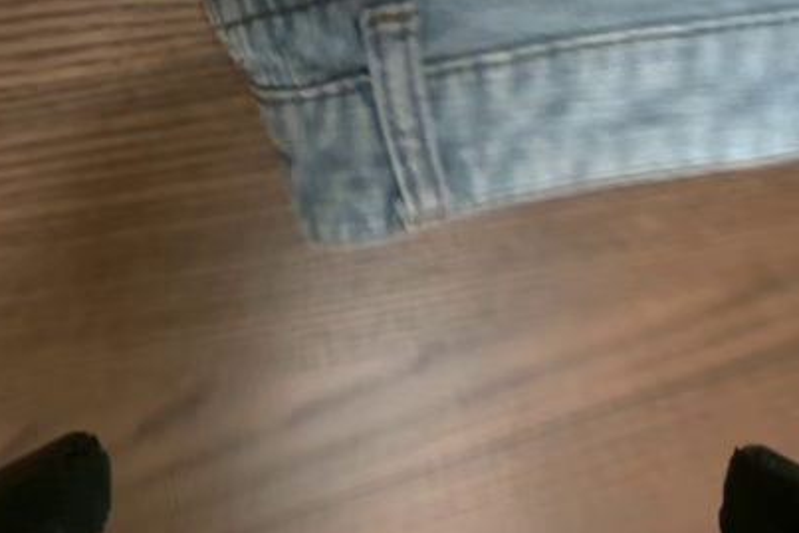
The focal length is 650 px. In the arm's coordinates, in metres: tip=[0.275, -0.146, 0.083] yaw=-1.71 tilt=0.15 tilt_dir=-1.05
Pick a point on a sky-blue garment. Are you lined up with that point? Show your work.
Sky-blue garment: pixel (508, 42)
Where the gripper would land: (379, 250)
Offset right in the picture ≈ 0.030 m
Offset up in the picture ≈ 0.057 m
Picture right, in the arm's axes = (cos(yaw), sin(yaw)) = (cos(-1.71), sin(-1.71)) = (-0.139, -0.990)
Picture up, in the arm's axes = (-sin(yaw), cos(yaw)) = (0.990, -0.139)
Move = offset right * picture right + offset up * picture up = 0.030 * (-0.139, -0.990) + 0.057 * (0.990, -0.139) = (0.052, -0.038) m
Goal = tip + move = (0.275, -0.146) + (0.052, -0.038) = (0.327, -0.184) m
Length of the move = sqrt(0.052^2 + (-0.038)^2) = 0.064 m
Lined up (within 0.02 m)? 0.064 >= 0.02, so no
